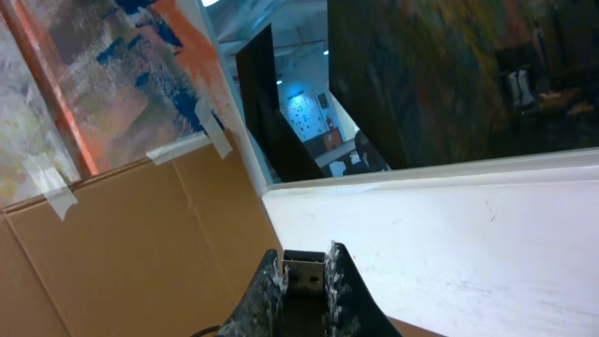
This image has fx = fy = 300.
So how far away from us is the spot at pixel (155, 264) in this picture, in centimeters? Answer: 81.1cm
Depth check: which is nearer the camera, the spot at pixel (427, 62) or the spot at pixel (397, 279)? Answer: the spot at pixel (397, 279)
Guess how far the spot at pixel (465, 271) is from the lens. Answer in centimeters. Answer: 56.0cm
